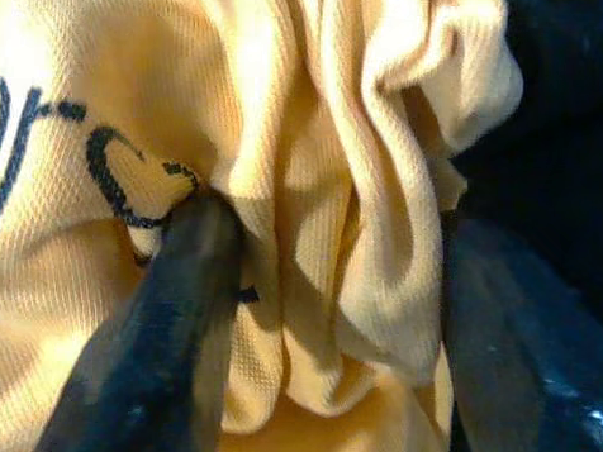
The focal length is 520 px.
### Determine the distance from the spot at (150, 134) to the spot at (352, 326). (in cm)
Approx. 5.2 centimeters.

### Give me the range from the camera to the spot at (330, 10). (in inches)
Approx. 3.2 inches.

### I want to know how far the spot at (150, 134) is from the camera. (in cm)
Approx. 9.4 centimeters.

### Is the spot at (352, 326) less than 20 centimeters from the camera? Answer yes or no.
Yes.

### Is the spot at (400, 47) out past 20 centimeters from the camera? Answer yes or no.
No.

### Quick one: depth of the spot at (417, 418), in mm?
Approx. 112 millimeters.

